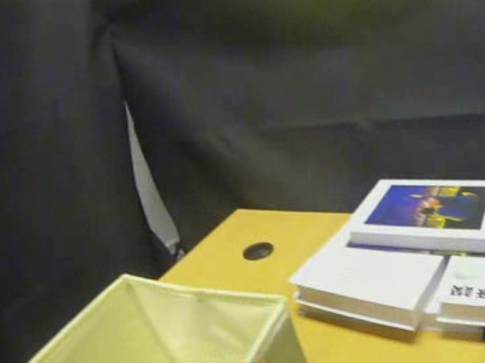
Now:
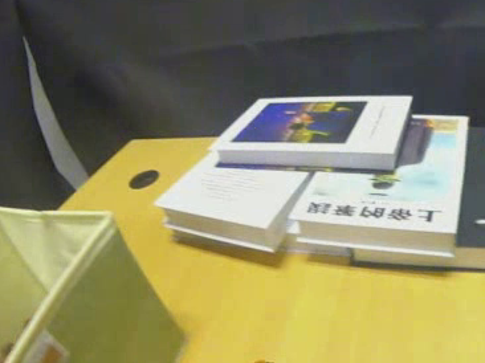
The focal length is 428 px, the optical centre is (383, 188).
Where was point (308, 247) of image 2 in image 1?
[444, 325]
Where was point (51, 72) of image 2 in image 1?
[150, 132]
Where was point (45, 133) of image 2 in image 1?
[142, 194]
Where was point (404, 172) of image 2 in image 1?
out of view
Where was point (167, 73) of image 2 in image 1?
[277, 144]
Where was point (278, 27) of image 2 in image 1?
[395, 105]
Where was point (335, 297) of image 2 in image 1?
out of view
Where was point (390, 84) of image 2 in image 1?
out of view
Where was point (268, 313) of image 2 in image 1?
out of view
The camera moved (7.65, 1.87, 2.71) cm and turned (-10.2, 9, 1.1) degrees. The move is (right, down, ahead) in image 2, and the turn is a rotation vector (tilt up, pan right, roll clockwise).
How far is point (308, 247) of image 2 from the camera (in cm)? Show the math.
Match in image 1: (444, 325)
Lens distortion: too large to triangulate
Estimated depth ≈ 44.0 cm
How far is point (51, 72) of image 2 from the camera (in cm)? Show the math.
Match in image 1: (150, 132)
Lens distortion: too large to triangulate
Estimated depth ≈ 68.4 cm
